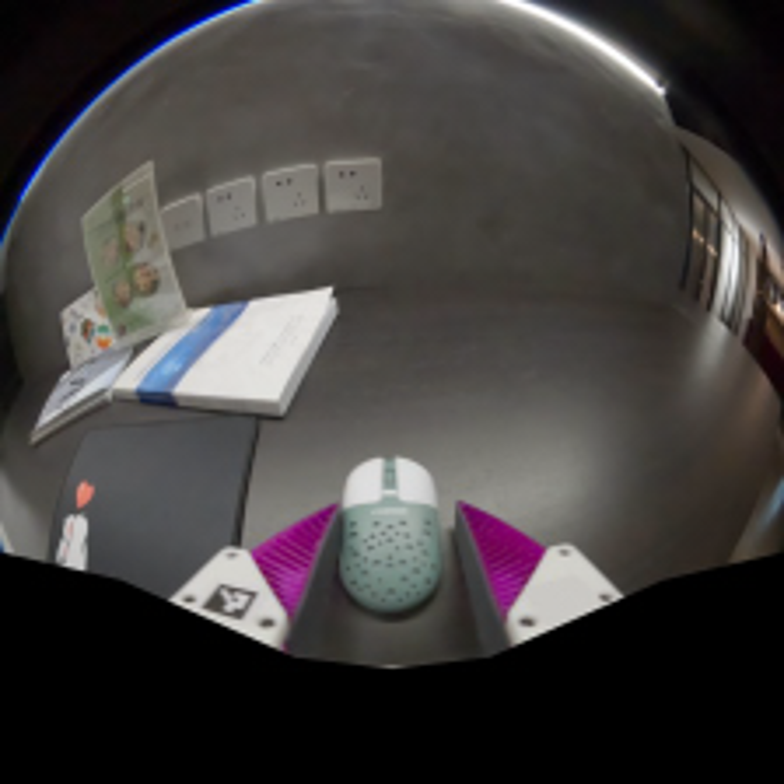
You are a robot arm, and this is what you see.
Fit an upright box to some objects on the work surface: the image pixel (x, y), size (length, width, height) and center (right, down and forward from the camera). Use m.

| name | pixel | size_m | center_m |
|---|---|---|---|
| green and white computer mouse | [390, 558] | [0.099, 0.058, 0.032] | [-0.001, 0.088, 0.174] |

